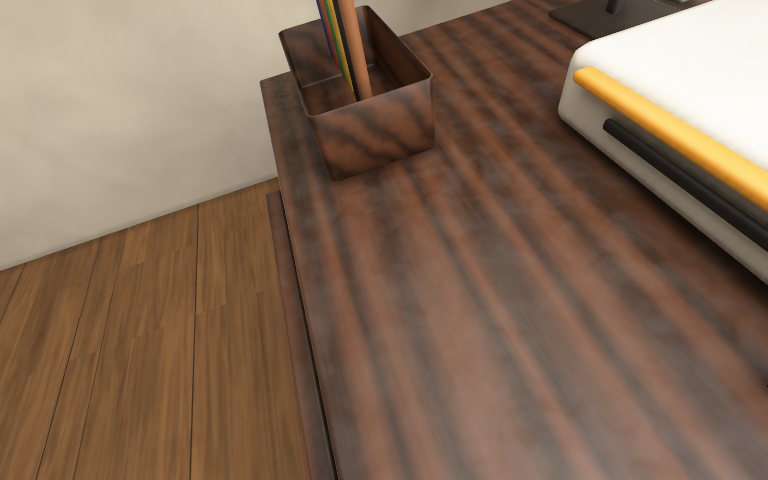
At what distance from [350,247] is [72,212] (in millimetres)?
1869

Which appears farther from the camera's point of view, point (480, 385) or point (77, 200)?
point (77, 200)

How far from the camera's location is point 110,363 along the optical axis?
1347 mm

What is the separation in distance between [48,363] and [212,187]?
988 millimetres

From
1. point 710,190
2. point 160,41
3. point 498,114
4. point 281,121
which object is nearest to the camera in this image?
point 710,190

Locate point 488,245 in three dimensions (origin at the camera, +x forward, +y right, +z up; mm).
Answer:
(473, 143, -8)

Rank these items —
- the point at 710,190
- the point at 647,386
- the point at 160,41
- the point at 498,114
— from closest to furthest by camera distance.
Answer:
1. the point at 647,386
2. the point at 710,190
3. the point at 498,114
4. the point at 160,41

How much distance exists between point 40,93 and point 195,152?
1.773 feet

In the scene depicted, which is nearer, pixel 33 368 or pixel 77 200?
pixel 33 368

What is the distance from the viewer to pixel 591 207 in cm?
48.4

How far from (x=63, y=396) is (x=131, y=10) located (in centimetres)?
142.4

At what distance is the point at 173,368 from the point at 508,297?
4.407 ft

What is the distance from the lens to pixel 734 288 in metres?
0.387

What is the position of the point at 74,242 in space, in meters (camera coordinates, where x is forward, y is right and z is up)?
(1.792, -1.604, -0.013)

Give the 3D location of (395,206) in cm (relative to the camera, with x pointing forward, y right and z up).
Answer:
(54.4, 1.8, 5.3)

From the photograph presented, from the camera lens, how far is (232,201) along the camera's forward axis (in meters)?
1.819

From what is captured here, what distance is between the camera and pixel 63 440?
119.3cm

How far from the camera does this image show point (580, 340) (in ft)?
1.243

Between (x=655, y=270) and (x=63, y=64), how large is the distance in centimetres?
183.6

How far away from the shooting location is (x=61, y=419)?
4.069 ft

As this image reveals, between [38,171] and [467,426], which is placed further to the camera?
[38,171]

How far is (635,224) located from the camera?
45.6cm

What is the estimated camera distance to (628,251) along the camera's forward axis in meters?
0.434
